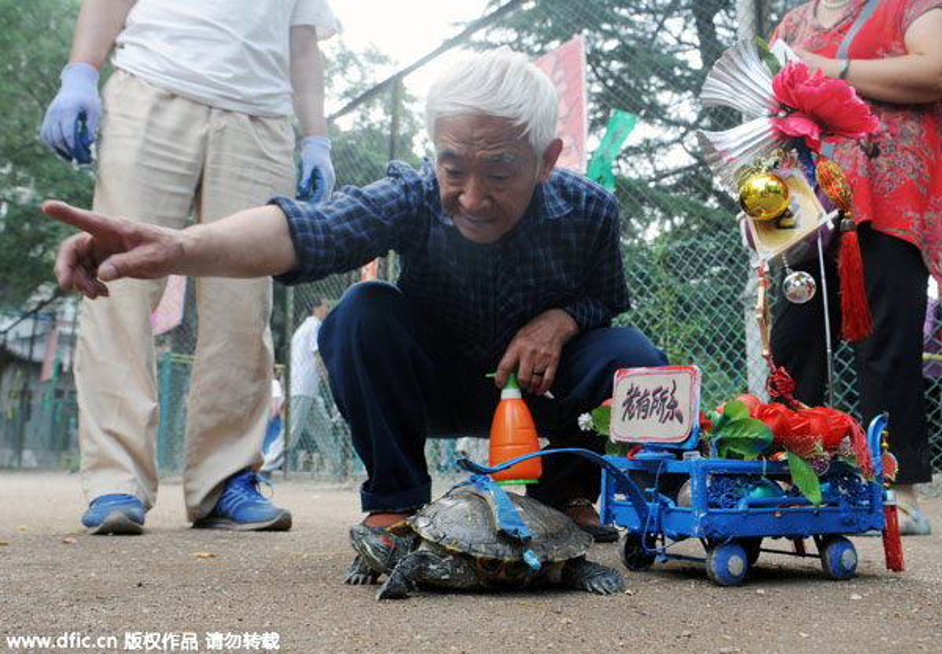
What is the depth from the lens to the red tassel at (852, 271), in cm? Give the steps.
Edge pixels: (851, 217), (856, 341)
Actual size across the view ~ 30.7 cm
Size in the image = sqrt((856 - 851)**2 + (341 - 217)**2) = 124 px
Focal length ~ 810 px
Depth = focal length * actual size / size in the image = 810 * 30.7 / 124 = 200.5 cm
